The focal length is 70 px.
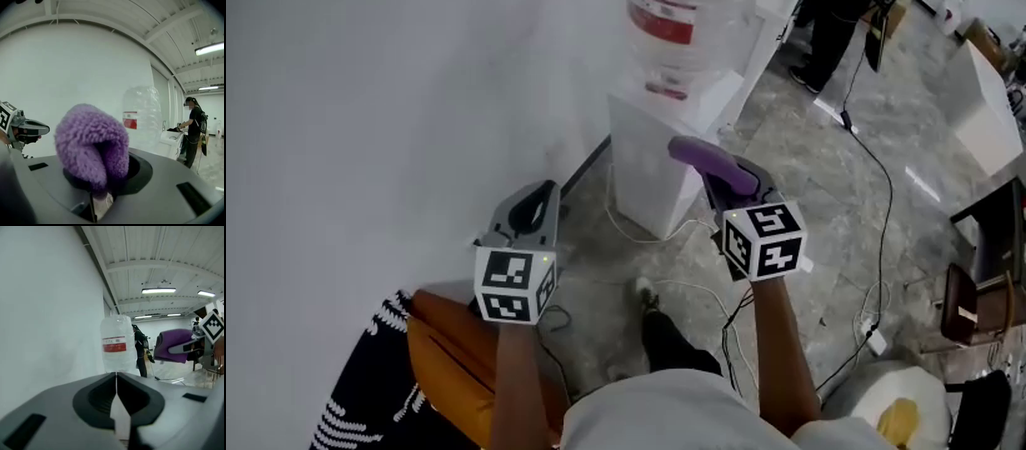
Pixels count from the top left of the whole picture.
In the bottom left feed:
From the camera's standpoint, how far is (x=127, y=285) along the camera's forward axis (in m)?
2.093

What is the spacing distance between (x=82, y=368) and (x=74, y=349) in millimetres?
214

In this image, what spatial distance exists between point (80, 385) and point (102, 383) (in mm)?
24

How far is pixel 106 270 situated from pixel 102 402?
77.88 inches

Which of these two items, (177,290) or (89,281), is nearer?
(89,281)

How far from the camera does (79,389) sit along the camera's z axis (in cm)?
6.2

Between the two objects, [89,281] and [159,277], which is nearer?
[89,281]

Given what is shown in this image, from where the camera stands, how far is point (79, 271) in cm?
71.4

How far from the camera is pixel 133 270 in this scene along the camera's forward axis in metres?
1.448

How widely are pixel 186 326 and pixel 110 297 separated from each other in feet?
18.405

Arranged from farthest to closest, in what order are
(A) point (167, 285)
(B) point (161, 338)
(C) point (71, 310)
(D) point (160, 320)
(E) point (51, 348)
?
(D) point (160, 320)
(A) point (167, 285)
(C) point (71, 310)
(E) point (51, 348)
(B) point (161, 338)

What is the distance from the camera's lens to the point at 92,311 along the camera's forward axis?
104.7 cm

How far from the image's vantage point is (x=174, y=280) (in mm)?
1564

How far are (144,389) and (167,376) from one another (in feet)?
7.865

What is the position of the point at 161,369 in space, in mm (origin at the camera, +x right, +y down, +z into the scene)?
(1647, 1083, 2124)

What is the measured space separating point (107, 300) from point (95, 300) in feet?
4.742

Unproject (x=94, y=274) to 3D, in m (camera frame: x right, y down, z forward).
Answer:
(-0.364, -1.203, 1.155)

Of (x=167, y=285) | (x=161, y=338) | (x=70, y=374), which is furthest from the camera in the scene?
(x=167, y=285)

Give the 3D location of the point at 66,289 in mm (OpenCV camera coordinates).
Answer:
(-406, -421, 537)

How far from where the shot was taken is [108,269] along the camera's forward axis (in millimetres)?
1270

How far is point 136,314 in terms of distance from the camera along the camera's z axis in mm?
4166

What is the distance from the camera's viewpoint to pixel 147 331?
14.901 ft
